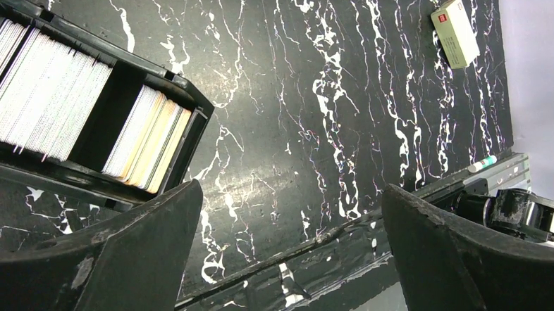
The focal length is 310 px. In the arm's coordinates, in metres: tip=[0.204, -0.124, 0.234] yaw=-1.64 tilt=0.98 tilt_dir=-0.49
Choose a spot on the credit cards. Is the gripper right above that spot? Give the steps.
Credit cards: at (49, 93)
Spot straight below the gripper: (193, 159)
Offset right in the image ≈ -0.114 m
Offset up in the image ≈ 0.055 m
Image right, in the arm's axes = (cos(yaw), sin(yaw)) = (cos(-1.64), sin(-1.64)) = (-0.069, -0.998)
Image up, in the arm's axes = (-sin(yaw), cos(yaw)) = (0.998, -0.069)
Move = offset right * image right + offset up * image up = -0.114 * (-0.069, -0.998) + 0.055 * (0.998, -0.069) = (0.063, 0.110) m
Goal = tip + move = (0.204, -0.124) + (0.063, 0.110) = (0.267, -0.014) m
Distance to move = sqrt(0.063^2 + 0.110^2) = 0.127 m
Lined up (within 0.02 m)? 0.127 >= 0.02, so no
